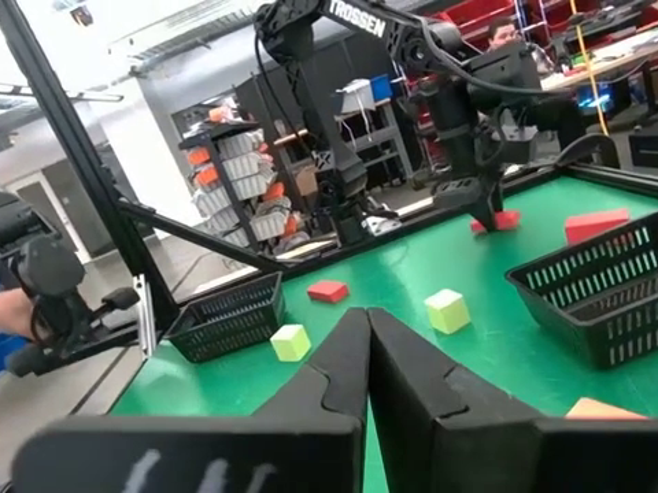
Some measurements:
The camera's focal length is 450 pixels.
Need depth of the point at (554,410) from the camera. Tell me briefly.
It's 0.296 m away.
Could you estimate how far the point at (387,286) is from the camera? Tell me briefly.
0.582 m from the camera.
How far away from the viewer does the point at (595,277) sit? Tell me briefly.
Roughly 0.385 m.
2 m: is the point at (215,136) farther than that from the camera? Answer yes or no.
Yes
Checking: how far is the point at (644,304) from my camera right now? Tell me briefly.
Estimated at 0.283 m.
